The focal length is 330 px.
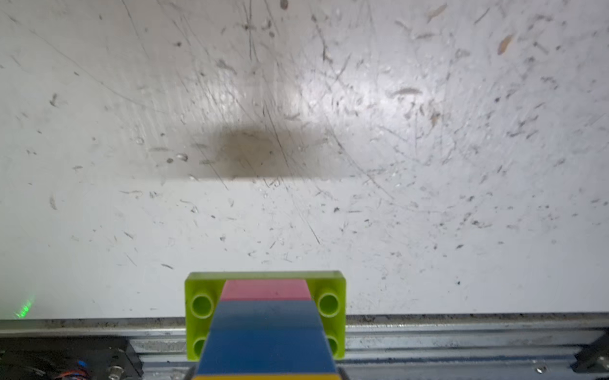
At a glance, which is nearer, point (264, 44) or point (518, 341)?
point (264, 44)

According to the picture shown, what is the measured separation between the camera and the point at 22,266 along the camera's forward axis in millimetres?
187

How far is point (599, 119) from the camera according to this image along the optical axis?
0.16 meters

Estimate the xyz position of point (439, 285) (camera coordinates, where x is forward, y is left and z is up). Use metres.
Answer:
(0.241, -0.094, -0.065)

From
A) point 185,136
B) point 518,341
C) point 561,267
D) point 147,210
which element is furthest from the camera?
point 518,341

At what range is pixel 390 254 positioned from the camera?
21.2cm

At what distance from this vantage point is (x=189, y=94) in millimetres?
131

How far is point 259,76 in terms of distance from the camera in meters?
0.13

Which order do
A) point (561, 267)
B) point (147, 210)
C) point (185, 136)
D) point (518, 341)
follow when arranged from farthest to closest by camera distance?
1. point (518, 341)
2. point (561, 267)
3. point (147, 210)
4. point (185, 136)

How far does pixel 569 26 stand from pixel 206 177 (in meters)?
0.16

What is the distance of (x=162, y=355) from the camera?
0.897ft

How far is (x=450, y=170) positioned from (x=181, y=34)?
138 mm

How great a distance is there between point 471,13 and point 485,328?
0.811 ft

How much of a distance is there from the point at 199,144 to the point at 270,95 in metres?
0.04

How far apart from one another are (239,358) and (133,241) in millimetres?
141

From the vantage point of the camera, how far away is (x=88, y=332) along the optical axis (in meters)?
0.24

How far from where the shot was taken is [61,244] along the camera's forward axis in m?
0.18

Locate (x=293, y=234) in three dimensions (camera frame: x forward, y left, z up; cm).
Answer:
(19.2, 0.8, -2.5)

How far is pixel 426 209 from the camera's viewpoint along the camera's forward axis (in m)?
0.19

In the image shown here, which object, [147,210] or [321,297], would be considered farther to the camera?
[147,210]

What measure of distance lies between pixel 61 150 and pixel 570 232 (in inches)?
11.15

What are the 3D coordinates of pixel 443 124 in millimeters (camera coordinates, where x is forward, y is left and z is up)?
(155, -61, 27)

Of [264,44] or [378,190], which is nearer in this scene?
[264,44]
